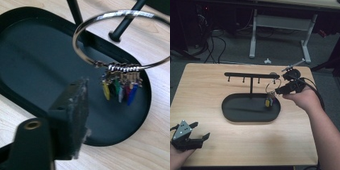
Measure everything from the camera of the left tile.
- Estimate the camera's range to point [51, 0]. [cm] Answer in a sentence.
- I'd say 35.7 centimetres.
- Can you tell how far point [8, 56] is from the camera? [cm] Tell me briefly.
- Approximately 33.9 centimetres.
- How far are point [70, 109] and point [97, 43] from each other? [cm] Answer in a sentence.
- The distance is about 25.1 centimetres.
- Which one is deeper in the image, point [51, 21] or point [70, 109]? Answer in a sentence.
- Point [51, 21] is further.
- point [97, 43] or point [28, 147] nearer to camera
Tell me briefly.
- Point [28, 147], by the look of it.
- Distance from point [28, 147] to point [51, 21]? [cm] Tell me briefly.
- Estimated: 30.7 centimetres.
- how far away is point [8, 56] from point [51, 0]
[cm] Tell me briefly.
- Straight line: 13.4 centimetres.
